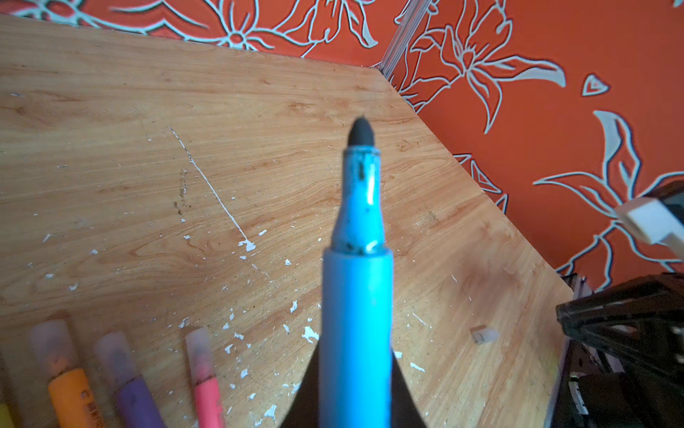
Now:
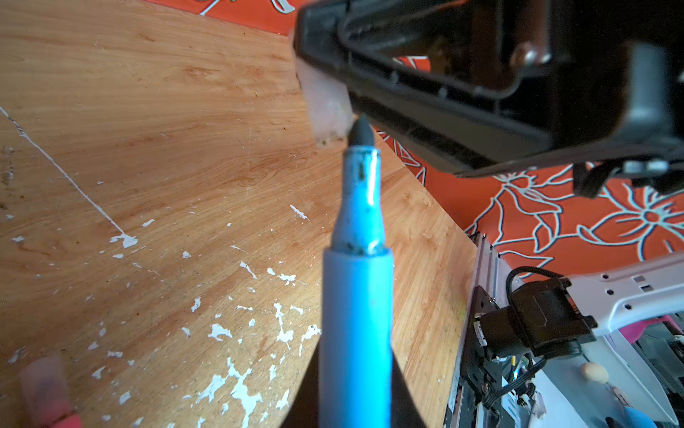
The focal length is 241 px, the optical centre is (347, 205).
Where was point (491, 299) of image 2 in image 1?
[594, 359]
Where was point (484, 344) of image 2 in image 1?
[584, 412]
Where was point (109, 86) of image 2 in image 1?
[240, 122]
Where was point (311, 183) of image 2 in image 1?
[389, 206]
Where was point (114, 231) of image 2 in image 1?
[241, 237]
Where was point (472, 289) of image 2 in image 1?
[566, 341]
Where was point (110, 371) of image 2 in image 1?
[235, 349]
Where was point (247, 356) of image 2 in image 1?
hidden
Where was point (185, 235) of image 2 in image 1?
[287, 245]
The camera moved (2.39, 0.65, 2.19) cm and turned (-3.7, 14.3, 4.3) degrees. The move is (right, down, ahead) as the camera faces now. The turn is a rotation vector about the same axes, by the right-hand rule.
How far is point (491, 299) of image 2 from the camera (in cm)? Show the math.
In image 1: (594, 359)
Lens distortion: small, but non-square pixels can throw off triangulation
Estimated depth ≈ 48.2 cm
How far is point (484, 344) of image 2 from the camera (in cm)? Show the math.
In image 1: (584, 412)
Lens distortion: small, but non-square pixels can throw off triangulation
Estimated depth ≈ 38.2 cm
